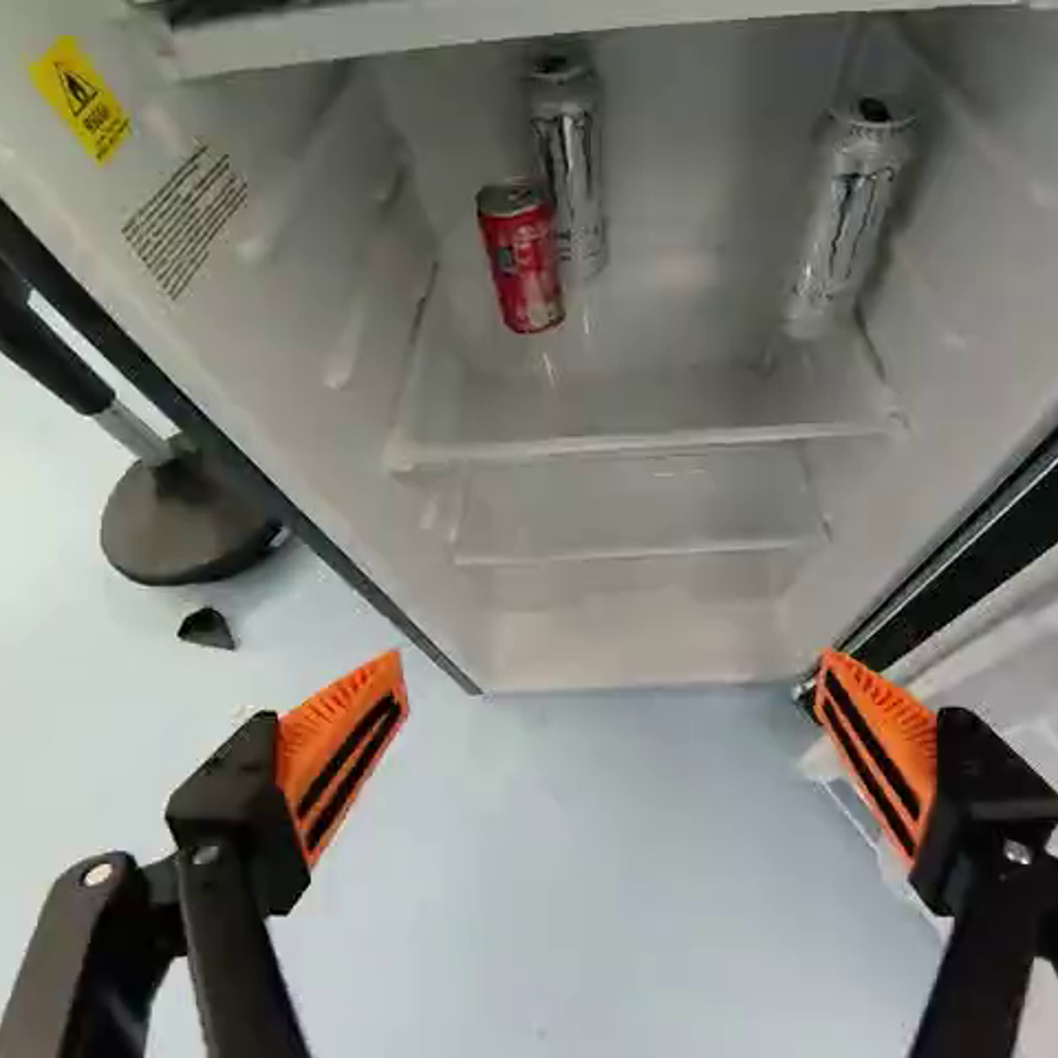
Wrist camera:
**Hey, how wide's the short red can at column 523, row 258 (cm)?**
Approximately 5.5 cm

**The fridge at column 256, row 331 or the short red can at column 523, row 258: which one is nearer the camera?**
The fridge

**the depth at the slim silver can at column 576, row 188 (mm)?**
Approximately 426 mm

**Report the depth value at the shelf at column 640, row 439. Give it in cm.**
Approximately 40.0 cm

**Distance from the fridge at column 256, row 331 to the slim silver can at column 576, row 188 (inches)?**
Approximately 11.4 in

